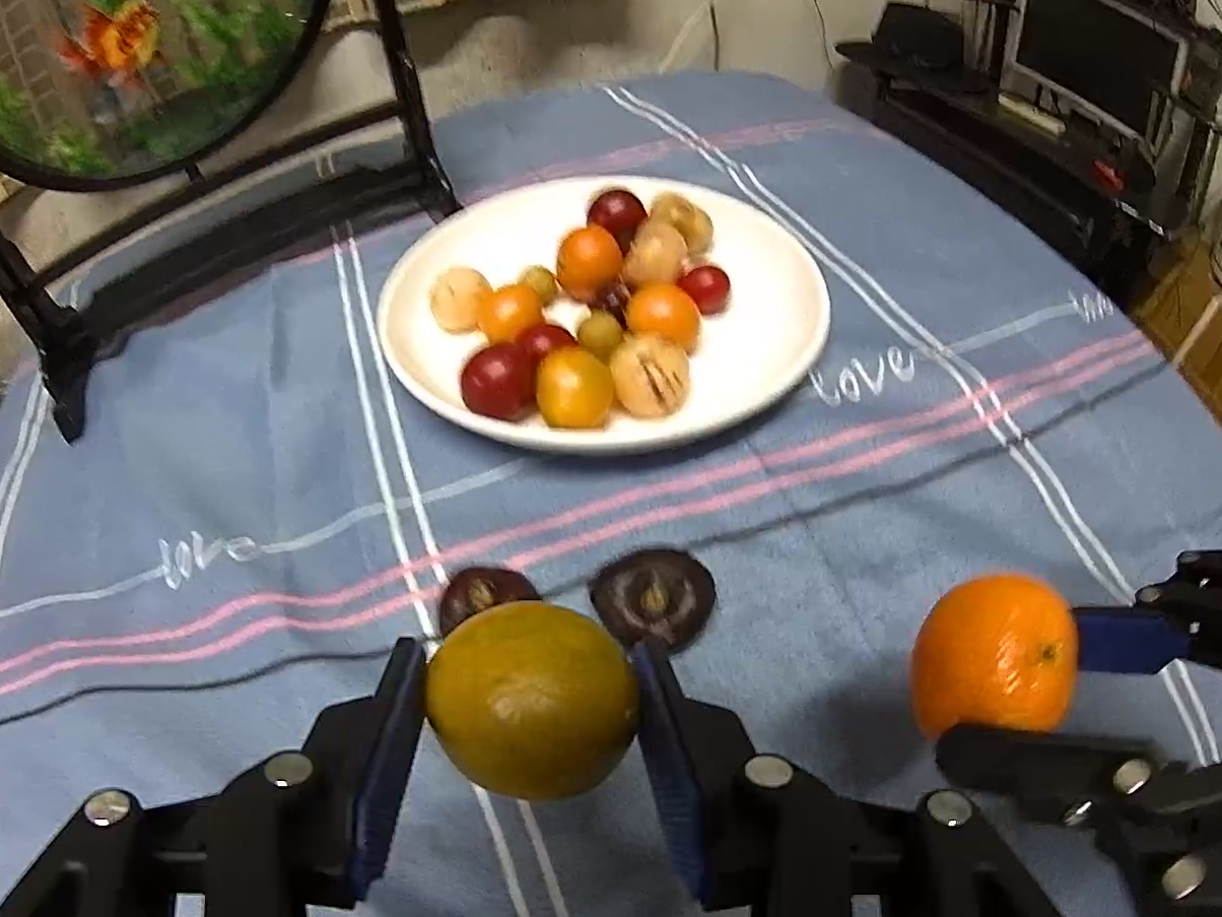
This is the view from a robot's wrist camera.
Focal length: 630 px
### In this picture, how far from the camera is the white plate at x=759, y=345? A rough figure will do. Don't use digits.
Three hundred twenty-two millimetres.

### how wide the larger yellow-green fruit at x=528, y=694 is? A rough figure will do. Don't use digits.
Thirty-eight millimetres.

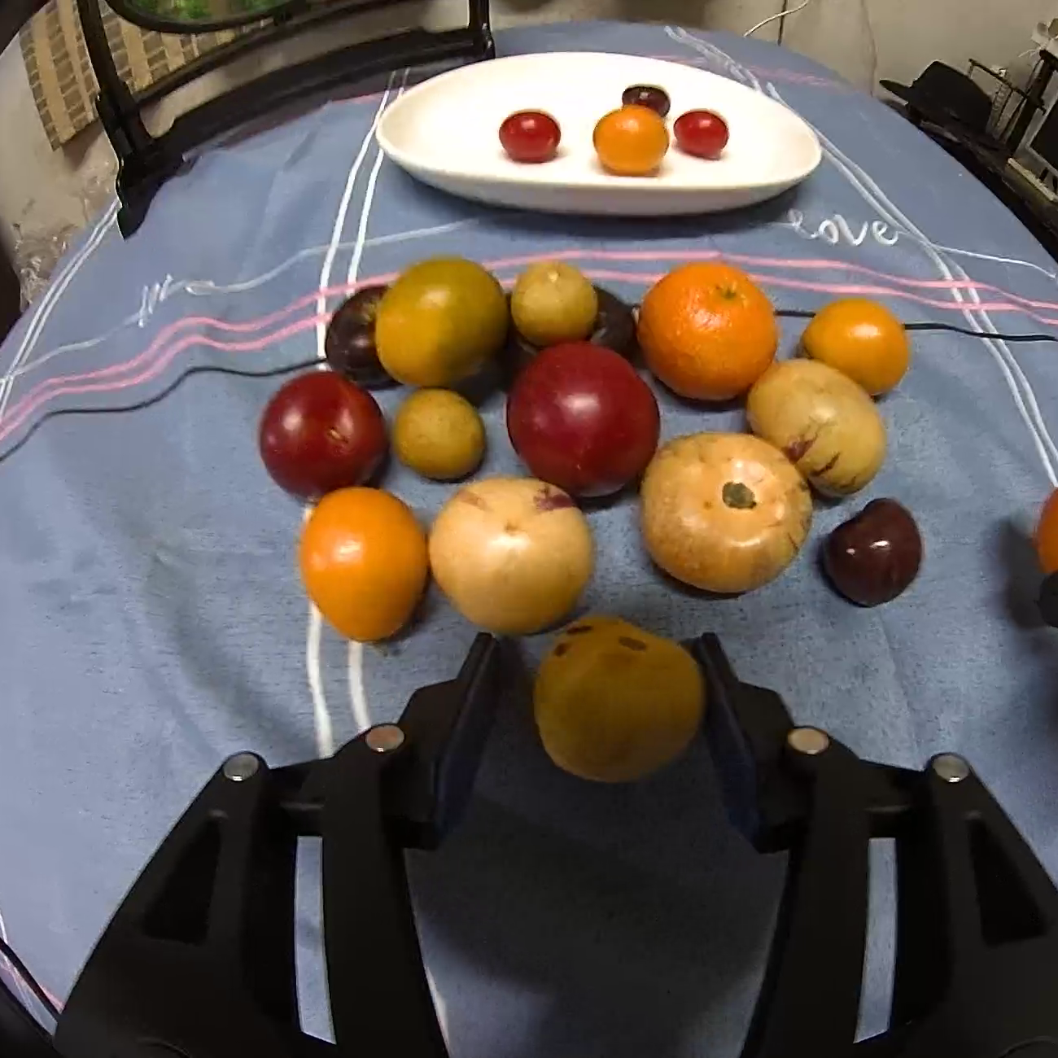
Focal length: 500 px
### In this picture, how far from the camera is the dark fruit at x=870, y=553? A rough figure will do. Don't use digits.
One hundred twenty-three millimetres.

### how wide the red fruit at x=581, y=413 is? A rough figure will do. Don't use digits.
Forty millimetres.

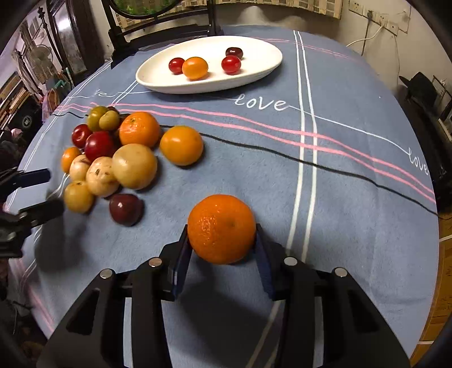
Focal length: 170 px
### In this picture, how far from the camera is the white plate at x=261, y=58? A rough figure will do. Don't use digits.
Two hundred forty-eight millimetres.

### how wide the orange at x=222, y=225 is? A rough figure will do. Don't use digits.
Forty millimetres.

